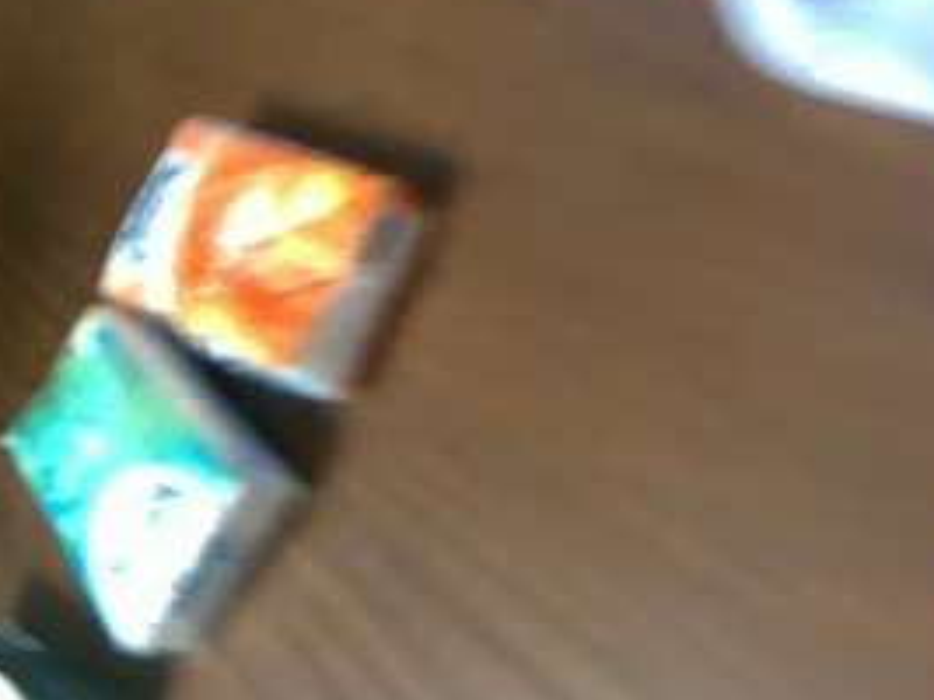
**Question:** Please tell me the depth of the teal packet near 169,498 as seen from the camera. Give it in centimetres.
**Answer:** 26.6 centimetres.

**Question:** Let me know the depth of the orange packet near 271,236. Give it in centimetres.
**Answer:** 27.8 centimetres.

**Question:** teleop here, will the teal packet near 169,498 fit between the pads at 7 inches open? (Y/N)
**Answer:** Y.

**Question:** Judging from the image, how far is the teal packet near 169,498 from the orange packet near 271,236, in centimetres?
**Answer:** 6.6 centimetres.

